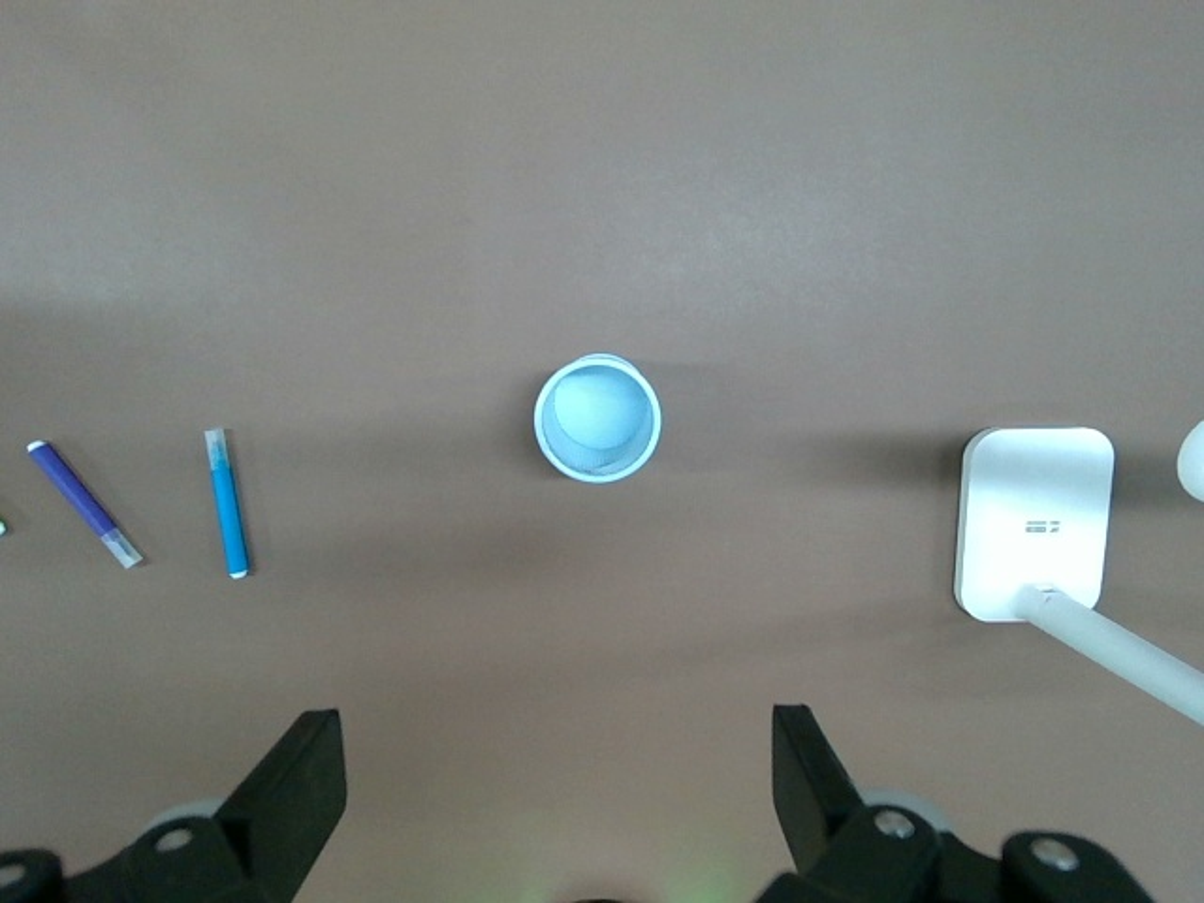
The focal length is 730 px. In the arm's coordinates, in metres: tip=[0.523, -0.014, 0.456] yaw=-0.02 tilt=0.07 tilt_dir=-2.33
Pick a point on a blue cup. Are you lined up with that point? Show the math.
Blue cup: pixel (595, 409)
Where the gripper would land: (611, 438)
Gap right in the picture ~ -0.013 m
Gap up in the picture ~ 0.025 m
Picture right, in the arm's axes = (cos(yaw), sin(yaw)) = (cos(-0.02), sin(-0.02)) = (1.000, -0.020)
Picture up, in the arm's axes = (-sin(yaw), cos(yaw)) = (0.020, 1.000)
Move = gap right * picture right + gap up * picture up = -0.013 * (1.000, -0.020) + 0.025 * (0.020, 1.000) = (-0.012, 0.025) m
Goal = tip + move = (0.523, -0.014) + (-0.012, 0.025) = (0.511, 0.011) m
Length of the move = sqrt((-0.012)**2 + 0.025**2) = 0.028 m
Lined up (within 0.02 m)? 0.028 >= 0.02, so no
